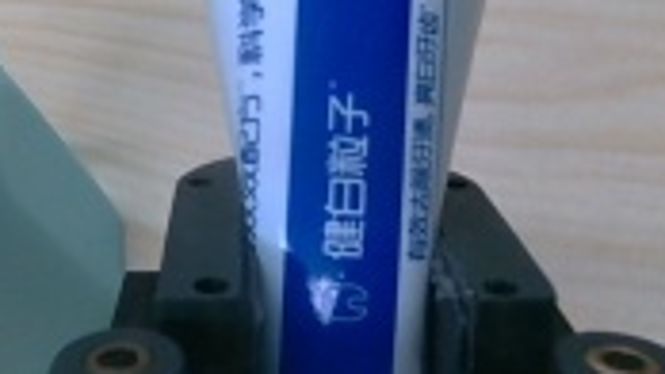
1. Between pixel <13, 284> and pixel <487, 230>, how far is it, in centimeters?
14.1
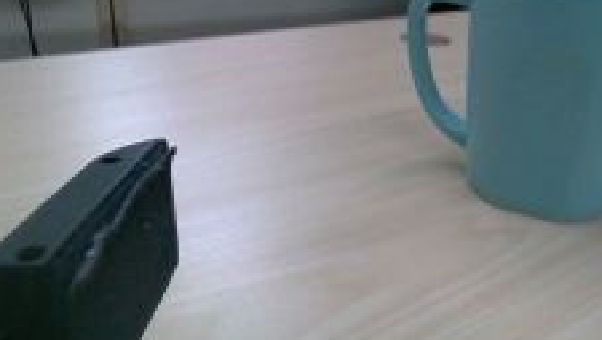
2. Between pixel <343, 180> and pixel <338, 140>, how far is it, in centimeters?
4.8
